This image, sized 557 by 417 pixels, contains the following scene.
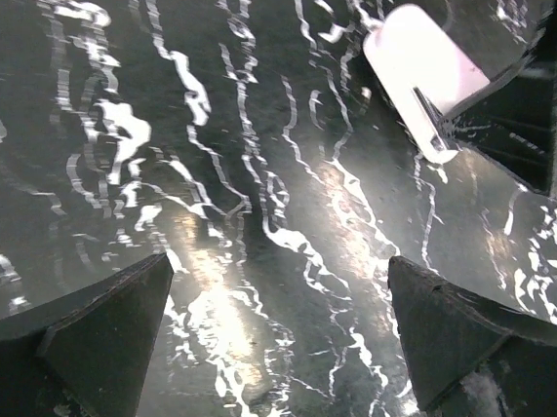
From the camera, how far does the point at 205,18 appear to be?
0.266 metres

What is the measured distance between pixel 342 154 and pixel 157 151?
13.4cm

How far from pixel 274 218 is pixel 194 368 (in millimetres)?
131

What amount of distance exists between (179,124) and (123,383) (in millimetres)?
198

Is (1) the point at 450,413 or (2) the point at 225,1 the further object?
(2) the point at 225,1

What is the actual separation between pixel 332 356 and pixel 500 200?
181 mm

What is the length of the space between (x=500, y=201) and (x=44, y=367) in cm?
31.7

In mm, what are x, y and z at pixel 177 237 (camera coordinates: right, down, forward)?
(-74, 21, 278)

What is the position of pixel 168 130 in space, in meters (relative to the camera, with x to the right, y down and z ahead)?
(-0.078, -0.056, 0.271)

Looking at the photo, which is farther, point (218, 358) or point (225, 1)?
point (218, 358)

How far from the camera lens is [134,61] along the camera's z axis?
265 millimetres

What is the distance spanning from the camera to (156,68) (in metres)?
0.266

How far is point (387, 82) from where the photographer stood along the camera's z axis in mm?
256

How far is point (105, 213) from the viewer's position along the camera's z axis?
0.272m

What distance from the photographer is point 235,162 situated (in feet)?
0.908

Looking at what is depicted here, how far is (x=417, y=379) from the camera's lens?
0.381 feet

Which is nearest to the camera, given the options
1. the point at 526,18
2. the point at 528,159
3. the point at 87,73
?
the point at 528,159

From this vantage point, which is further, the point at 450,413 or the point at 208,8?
the point at 208,8

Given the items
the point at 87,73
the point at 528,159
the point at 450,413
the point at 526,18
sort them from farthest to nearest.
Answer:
1. the point at 526,18
2. the point at 87,73
3. the point at 528,159
4. the point at 450,413

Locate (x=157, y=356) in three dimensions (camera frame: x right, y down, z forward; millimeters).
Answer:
(-92, 112, 285)

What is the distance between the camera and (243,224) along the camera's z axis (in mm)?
281

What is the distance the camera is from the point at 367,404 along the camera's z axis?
0.995ft

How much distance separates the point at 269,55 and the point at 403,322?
0.211 meters
